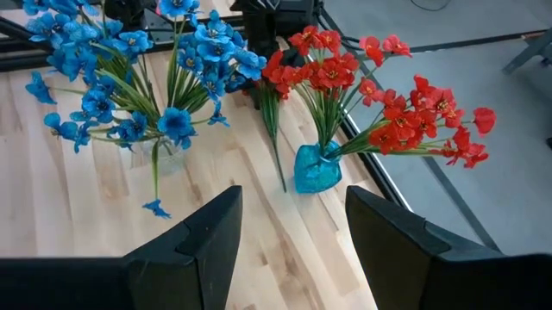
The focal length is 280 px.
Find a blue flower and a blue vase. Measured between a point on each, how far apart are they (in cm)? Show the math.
Blue flower: pixel (37, 87), depth ≈ 29.5 cm
Blue vase: pixel (316, 171), depth ≈ 46.7 cm
Difference across the image ≈ 33.7 cm
Depth difference = 46.7 - 29.5 = 17.2 cm
Distance = sqrt(difference across the image^2 + depth difference^2) = sqrt(33.7^2 + 17.2^2) = 37.8 cm
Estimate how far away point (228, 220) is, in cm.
8.1
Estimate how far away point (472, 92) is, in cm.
220.2
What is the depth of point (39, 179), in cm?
45.6
